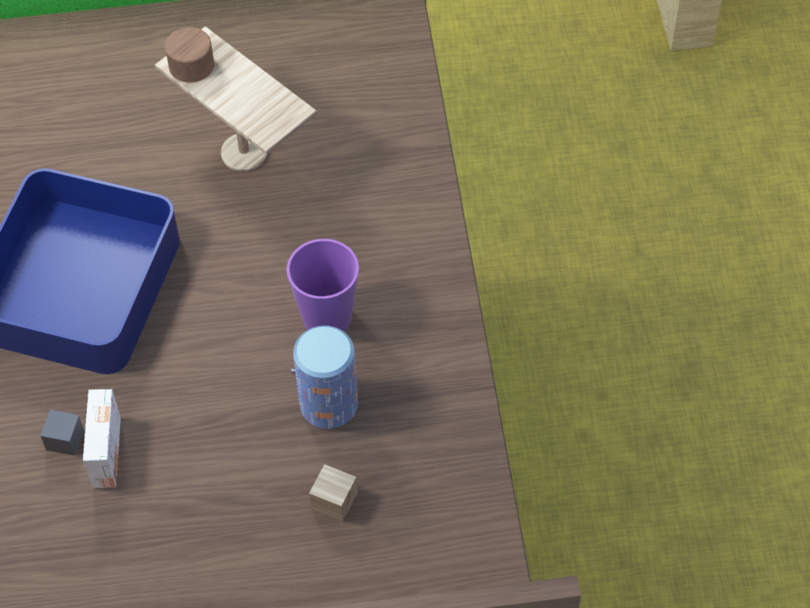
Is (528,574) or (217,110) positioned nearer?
(528,574)

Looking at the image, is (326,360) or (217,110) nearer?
(326,360)

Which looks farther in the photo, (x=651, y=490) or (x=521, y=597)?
(x=651, y=490)

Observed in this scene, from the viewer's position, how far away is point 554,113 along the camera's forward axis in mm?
3245

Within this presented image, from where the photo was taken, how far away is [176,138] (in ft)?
7.307

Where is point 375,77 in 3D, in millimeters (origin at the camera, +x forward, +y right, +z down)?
(2278, -38, -292)

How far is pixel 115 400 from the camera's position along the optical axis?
197.4 centimetres

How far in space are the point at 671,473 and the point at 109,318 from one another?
43.98 inches

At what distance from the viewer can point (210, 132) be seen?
223.2 cm

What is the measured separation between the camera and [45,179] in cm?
213.6

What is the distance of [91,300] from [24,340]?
4.06 inches

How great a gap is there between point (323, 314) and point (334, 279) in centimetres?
6.8

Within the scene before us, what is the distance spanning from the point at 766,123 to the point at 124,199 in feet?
4.917

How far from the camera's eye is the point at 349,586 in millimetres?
1896

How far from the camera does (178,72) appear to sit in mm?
2096

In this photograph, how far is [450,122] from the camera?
323.7 centimetres

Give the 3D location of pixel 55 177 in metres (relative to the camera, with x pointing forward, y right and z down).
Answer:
(2.129, -0.420, -0.152)
